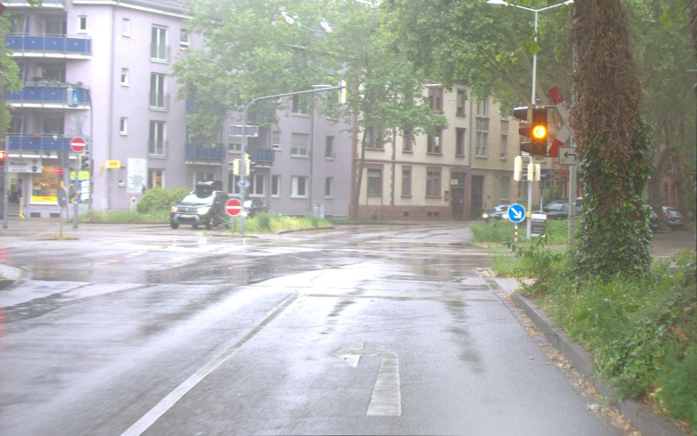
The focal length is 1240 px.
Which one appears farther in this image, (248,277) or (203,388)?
(248,277)

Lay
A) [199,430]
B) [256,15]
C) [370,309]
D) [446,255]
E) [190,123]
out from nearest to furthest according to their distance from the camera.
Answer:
1. [199,430]
2. [370,309]
3. [446,255]
4. [256,15]
5. [190,123]

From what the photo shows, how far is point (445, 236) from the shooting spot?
139 ft

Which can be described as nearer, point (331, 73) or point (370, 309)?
point (370, 309)

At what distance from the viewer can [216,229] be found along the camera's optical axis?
45400 mm

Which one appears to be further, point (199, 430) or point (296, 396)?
point (296, 396)

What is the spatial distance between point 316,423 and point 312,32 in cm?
6362

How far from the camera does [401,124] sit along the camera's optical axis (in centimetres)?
7744

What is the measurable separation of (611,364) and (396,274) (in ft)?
46.1

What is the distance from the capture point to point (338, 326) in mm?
14890

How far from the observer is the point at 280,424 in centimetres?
847

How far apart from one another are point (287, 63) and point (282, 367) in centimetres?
5555

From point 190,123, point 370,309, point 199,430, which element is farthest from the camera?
point 190,123

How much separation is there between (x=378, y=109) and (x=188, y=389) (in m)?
70.1

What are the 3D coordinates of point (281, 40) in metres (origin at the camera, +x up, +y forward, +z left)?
(9.50, 68.71, 3.59)

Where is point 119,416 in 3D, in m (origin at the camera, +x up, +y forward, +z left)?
(-1.40, 8.65, 1.58)

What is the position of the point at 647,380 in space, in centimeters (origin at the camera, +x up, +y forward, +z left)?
(-118, 888, -215)

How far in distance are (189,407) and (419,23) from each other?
41513 millimetres

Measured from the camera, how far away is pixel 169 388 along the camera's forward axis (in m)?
9.98

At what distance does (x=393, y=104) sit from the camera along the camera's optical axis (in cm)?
7743

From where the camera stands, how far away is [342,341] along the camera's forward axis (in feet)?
44.5

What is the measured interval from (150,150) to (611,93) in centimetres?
5570

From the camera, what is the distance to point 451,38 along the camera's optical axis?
4887 cm
